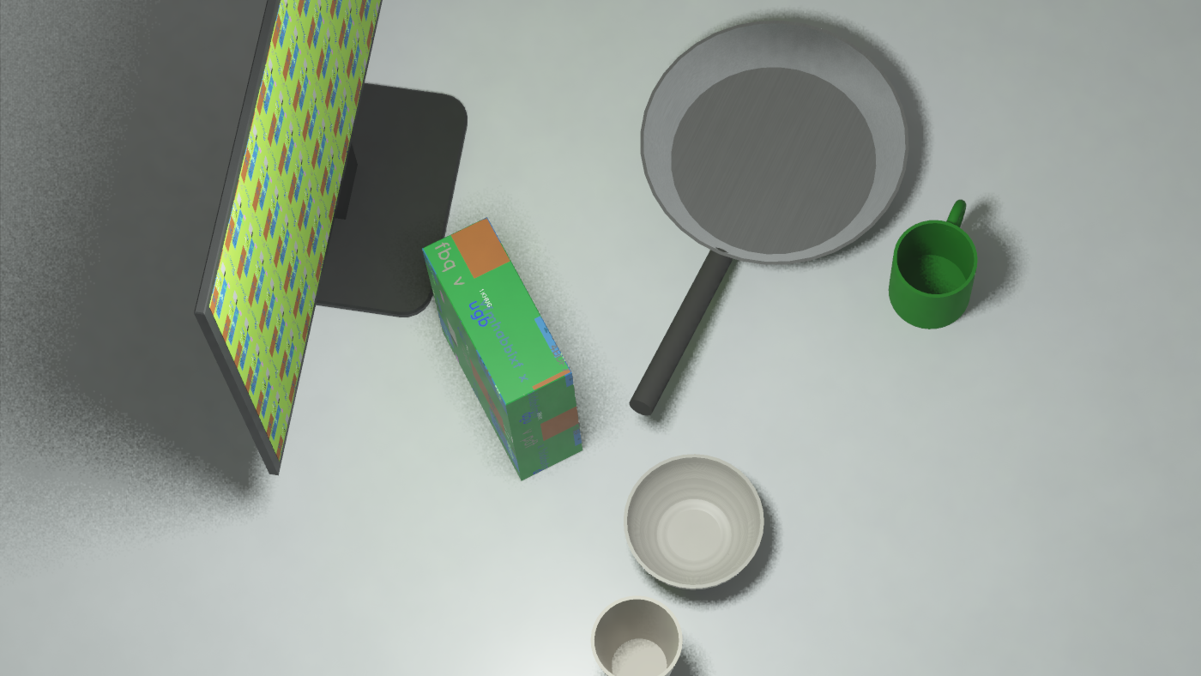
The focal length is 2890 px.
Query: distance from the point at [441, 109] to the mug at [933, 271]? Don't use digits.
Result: Forty-seven centimetres.
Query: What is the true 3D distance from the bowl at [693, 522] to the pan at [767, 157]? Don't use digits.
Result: Thirty-five centimetres.
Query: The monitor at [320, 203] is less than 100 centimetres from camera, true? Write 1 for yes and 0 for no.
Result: 0
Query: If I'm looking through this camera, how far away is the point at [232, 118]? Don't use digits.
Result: Two hundred sixty-six centimetres.
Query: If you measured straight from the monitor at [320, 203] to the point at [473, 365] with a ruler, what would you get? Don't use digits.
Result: Nineteen centimetres.
